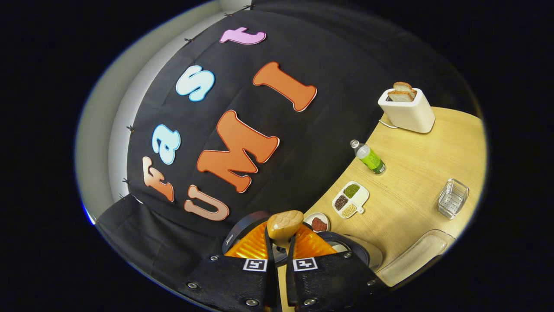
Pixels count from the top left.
Now determine: the spot at (269, 121) or the spot at (212, 211), which is farther from the camera?
The spot at (212, 211).

For this photo, is the spot at (297, 244) or the spot at (244, 110) closer to the camera?
The spot at (297, 244).

What depth does the camera see the spot at (292, 262) at?
6.3 cm.

Please identify which of the spot at (352, 123) and the spot at (365, 153) is nearest the camera.
The spot at (365, 153).

Between the spot at (269, 121) and the spot at (297, 244), how far is it?
58.9 cm.

